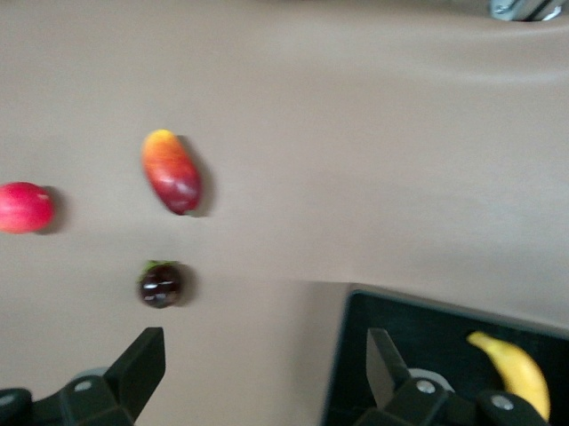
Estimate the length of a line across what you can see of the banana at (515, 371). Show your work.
Actual size ≈ 4.3 cm
Edge pixels: (503, 381), (532, 359)
Apparent size = √((532 - 503)² + (381 - 359)²) = 36 px
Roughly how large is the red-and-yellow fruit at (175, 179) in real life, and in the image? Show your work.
Actual size ≈ 11.9 cm
Edge pixels: (149, 135), (193, 210)
Apparent size = √((193 - 149)² + (210 - 135)²) = 87 px
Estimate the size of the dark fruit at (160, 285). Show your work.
Actual size ≈ 6.0 cm
Edge pixels: (160, 262), (160, 307)
Apparent size = 307 - 262 = 45 px
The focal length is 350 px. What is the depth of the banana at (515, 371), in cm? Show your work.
Depth = focal length × actual size / apparent size = 350 × 4.3 / 36 = 41.8 cm
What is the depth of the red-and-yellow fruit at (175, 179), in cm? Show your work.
Depth = focal length × actual size / apparent size = 350 × 11.9 / 87 = 47.9 cm
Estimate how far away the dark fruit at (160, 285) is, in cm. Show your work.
Depth = focal length × actual size / apparent size = 350 × 6.0 / 45 = 46.7 cm
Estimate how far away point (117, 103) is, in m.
0.516
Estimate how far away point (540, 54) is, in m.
0.441
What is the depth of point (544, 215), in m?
0.438
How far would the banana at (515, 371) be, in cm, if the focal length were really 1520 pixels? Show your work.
Depth = focal length × actual size / apparent size = 1520 × 4.3 / 36 = 181.6 cm
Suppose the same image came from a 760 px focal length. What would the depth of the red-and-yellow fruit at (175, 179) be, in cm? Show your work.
Depth = focal length × actual size / apparent size = 760 × 11.9 / 87 = 104.0 cm
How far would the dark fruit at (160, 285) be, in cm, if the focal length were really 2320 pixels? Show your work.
Depth = focal length × actual size / apparent size = 2320 × 6.0 / 45 = 309.3 cm
